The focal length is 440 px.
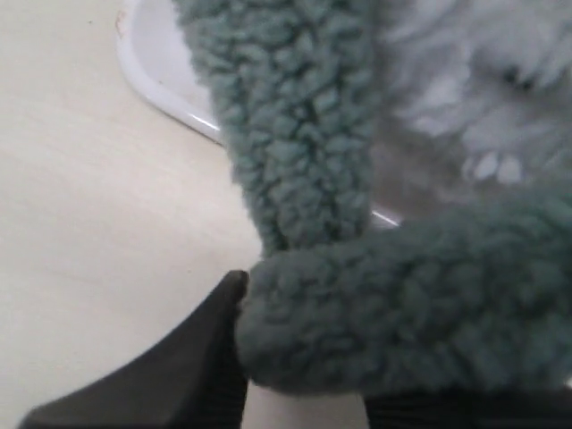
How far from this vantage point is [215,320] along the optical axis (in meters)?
0.088

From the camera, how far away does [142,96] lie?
0.542 ft

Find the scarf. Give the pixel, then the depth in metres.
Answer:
(304,134), 0.076 metres

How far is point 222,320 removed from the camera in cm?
8.8

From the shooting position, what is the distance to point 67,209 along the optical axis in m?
0.163

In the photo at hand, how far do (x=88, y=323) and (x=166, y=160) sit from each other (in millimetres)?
63

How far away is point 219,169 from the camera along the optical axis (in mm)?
155

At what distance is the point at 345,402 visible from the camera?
0.136m

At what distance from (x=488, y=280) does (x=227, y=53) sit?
5.4cm

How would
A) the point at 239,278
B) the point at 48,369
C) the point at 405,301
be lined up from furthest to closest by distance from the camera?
1. the point at 48,369
2. the point at 239,278
3. the point at 405,301

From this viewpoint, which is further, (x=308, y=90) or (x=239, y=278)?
(x=239, y=278)

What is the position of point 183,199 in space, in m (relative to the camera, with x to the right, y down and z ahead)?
(-0.036, 0.001, 0.156)

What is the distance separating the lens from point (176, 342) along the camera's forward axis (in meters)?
0.079

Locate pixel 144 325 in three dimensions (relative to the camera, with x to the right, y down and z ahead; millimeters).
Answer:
(-48, 44, 150)

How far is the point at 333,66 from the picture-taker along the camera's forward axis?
0.236 feet

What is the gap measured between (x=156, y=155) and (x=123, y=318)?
58 mm

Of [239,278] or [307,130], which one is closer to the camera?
[307,130]

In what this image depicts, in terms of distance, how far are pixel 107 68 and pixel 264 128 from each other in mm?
118
